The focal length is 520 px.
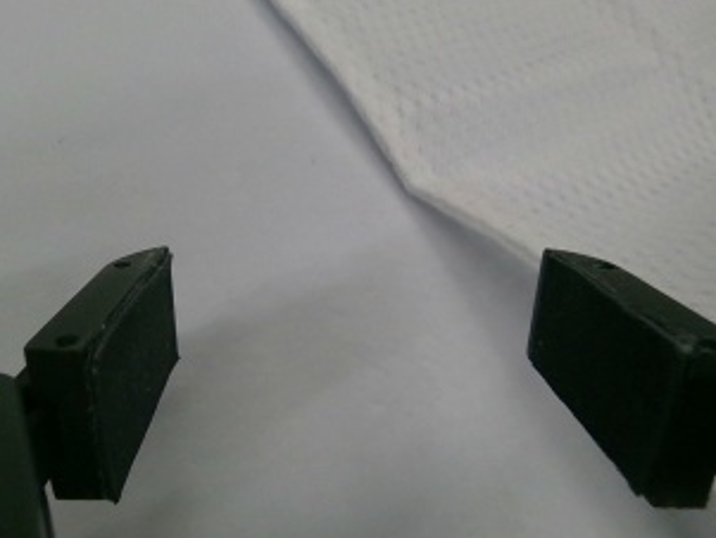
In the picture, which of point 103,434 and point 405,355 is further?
point 405,355

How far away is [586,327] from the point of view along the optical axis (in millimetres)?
88

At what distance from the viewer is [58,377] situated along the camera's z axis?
0.202 feet

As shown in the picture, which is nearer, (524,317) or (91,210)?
(91,210)

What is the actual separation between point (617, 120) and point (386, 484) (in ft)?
0.525

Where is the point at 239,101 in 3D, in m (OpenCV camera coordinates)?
(-0.039, -0.054, 0.163)

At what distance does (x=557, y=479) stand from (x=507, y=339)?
0.128 feet

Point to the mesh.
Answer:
[633,120]

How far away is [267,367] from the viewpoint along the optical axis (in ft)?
0.428

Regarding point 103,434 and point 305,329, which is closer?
point 103,434

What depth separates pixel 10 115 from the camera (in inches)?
5.44

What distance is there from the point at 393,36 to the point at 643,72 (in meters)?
0.106

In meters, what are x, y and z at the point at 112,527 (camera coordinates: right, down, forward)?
(-0.053, 0.056, 0.106)

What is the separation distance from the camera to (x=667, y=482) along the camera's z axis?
0.251ft

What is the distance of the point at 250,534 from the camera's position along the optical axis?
0.113 meters

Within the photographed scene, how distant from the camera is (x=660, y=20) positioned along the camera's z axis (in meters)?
0.240

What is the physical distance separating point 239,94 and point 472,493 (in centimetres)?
13.6

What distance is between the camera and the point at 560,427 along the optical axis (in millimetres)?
149
